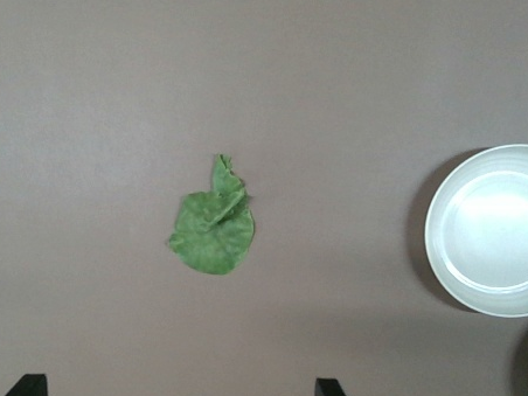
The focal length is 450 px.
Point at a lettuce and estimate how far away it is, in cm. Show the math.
Position in the image: (213, 230)
Edges: (193, 269), (239, 177)
Apparent span = √((239 − 193)² + (269 − 177)²) = 103 px
True span ≈ 12.5 cm
Distance from the camera = focal length × true span ÷ apparent span = 450 × 12.5 ÷ 103 = 54.6 cm
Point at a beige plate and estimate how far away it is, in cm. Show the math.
Position in the image: (501, 230)
Edges: (502, 146), (502, 317)
Apparent span = 317 − 146 = 171 px
True span ≈ 19.5 cm
Distance from the camera = focal length × true span ÷ apparent span = 450 × 19.5 ÷ 171 = 51.3 cm
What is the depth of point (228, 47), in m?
0.535
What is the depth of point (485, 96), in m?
0.520
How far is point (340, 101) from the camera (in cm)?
53.1
